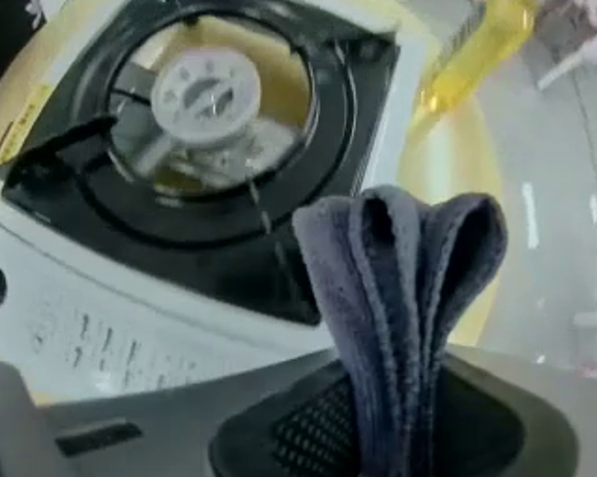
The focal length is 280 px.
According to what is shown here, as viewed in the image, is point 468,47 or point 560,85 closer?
point 468,47

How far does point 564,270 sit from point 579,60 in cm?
128.0

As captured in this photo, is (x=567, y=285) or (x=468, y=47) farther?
(x=567, y=285)

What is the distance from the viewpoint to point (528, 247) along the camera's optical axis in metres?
1.100

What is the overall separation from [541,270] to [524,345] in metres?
0.407

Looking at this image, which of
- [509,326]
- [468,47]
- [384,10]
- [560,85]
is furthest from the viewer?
[560,85]

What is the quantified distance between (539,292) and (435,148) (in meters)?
1.390

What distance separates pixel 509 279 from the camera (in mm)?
1076

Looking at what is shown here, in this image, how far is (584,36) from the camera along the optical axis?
104.2 centimetres

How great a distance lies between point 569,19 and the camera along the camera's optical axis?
1.410m

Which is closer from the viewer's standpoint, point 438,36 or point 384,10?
point 384,10

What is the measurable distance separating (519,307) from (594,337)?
2.479 feet

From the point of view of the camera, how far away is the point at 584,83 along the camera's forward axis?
4.291ft

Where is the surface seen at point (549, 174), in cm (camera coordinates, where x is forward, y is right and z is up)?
(115.4, 141.2, 34.5)

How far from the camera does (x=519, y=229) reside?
3.623 ft

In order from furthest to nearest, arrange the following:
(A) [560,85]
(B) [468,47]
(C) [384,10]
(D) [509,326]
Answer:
(A) [560,85], (D) [509,326], (C) [384,10], (B) [468,47]

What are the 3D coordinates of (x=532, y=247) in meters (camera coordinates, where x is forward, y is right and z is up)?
(1.105, 1.166, -0.083)

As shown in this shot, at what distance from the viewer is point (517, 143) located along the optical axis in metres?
1.155

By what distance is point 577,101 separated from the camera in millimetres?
1262

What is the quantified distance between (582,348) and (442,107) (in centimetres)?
184.3

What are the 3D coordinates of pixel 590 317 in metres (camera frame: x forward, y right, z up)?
(0.940, 1.457, -0.488)

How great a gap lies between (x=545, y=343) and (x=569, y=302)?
30.7 centimetres

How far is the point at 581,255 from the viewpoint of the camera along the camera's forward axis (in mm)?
1120
